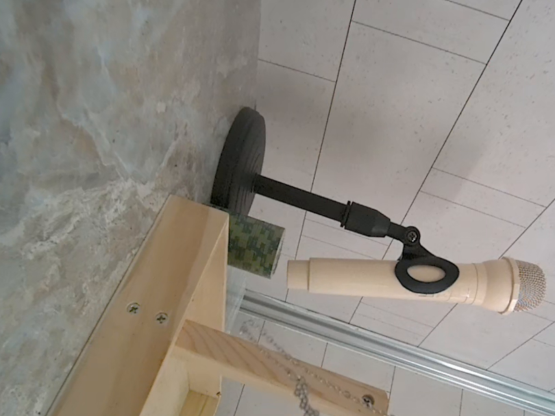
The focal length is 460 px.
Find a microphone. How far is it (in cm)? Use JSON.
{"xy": [503, 284], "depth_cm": 39.8}
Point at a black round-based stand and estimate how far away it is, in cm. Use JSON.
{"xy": [243, 147], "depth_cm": 35.7}
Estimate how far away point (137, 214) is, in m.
0.231
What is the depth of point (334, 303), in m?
0.769
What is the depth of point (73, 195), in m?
0.169
